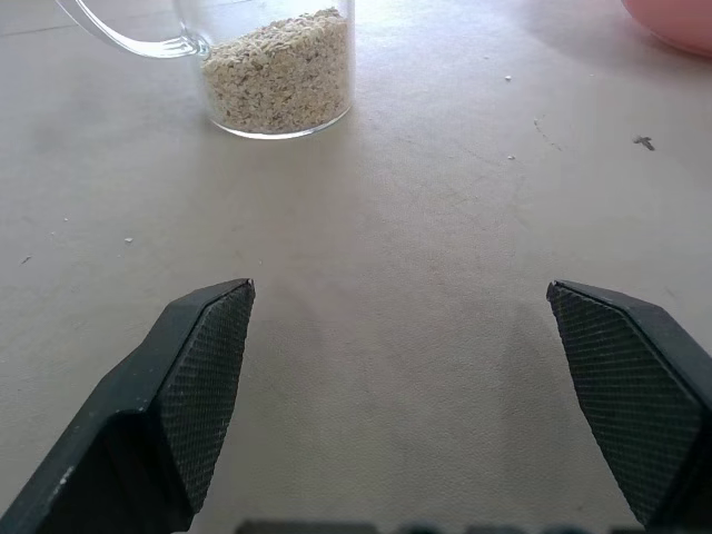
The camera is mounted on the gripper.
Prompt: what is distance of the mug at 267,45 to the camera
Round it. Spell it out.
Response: Fifteen centimetres.

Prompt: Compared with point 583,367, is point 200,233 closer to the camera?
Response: No.

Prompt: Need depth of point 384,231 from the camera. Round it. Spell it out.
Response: Fourteen centimetres.

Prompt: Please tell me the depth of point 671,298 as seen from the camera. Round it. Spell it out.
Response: Twelve centimetres.

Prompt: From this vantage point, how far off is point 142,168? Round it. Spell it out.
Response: Sixteen centimetres.

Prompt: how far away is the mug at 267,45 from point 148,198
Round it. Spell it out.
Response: Seven centimetres.

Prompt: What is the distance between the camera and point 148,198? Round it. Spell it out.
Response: Fifteen centimetres.

